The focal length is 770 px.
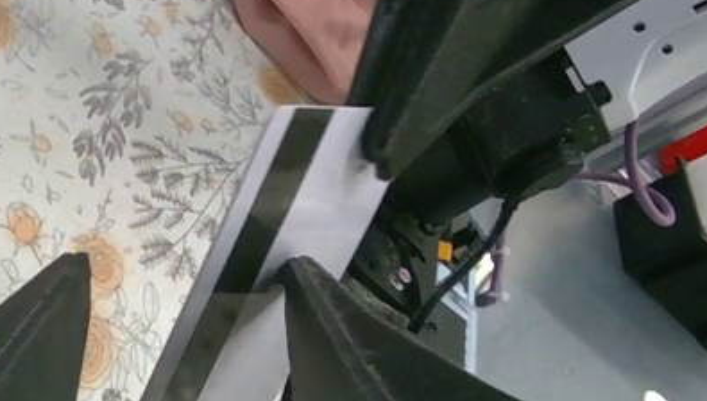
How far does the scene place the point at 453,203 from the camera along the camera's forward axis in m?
0.520

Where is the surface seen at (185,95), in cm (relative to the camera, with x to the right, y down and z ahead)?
(-9.9, -6.2, 44.3)

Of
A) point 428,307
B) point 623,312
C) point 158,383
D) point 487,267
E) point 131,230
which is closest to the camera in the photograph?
point 158,383

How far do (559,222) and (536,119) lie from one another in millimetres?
318

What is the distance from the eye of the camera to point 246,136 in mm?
467

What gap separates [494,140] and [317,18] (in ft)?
0.469

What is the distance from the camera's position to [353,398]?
8.1cm

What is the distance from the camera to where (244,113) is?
0.478m

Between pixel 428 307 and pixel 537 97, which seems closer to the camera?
pixel 537 97

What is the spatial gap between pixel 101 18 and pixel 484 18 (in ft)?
1.078

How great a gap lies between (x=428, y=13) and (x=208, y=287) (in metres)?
0.061

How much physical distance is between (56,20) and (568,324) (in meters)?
0.470

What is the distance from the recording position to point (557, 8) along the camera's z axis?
6.68 inches

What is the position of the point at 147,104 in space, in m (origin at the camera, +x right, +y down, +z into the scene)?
(-0.115, -0.053, 0.415)

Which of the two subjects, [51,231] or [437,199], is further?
[437,199]

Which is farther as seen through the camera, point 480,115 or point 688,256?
point 688,256

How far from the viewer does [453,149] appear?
0.504 meters

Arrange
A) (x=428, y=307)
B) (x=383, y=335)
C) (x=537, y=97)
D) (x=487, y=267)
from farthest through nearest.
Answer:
(x=487, y=267), (x=428, y=307), (x=537, y=97), (x=383, y=335)

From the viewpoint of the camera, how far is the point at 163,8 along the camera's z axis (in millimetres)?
469

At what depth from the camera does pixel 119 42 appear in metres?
0.422

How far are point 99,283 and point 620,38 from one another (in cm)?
30.9

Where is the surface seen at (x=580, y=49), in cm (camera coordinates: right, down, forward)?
(12.3, -8.5, 45.7)

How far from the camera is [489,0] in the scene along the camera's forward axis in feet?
0.474
